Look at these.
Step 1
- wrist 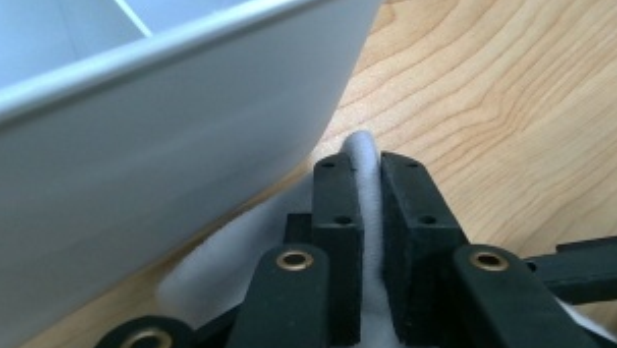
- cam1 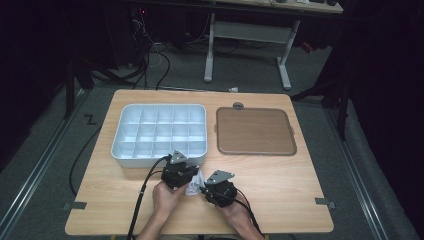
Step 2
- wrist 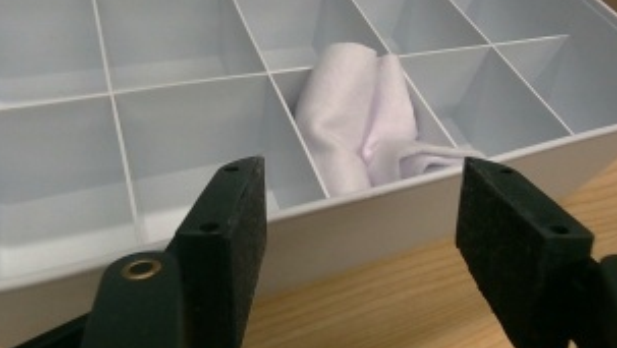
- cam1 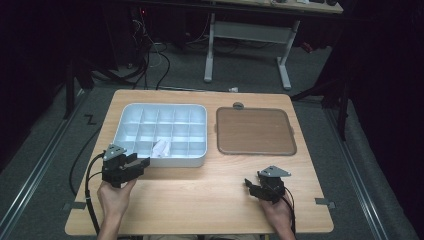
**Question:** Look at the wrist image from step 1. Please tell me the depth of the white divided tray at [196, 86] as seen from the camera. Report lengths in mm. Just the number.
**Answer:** 64

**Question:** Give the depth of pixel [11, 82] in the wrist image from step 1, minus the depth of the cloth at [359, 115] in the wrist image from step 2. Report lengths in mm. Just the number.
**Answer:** -51

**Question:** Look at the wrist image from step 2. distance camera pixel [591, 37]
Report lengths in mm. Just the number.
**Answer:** 235

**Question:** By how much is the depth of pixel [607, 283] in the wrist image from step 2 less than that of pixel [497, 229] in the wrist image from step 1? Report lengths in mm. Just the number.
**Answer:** 86

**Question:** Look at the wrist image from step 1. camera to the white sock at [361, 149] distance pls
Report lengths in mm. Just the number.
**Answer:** 116

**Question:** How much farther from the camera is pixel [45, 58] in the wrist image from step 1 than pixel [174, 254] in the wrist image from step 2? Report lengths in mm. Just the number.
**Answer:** 63

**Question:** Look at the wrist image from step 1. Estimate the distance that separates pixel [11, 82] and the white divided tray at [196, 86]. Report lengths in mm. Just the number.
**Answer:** 100

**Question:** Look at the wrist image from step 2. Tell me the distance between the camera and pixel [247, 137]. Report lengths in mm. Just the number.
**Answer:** 208

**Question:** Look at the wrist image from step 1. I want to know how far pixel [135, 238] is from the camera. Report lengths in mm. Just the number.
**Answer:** 96

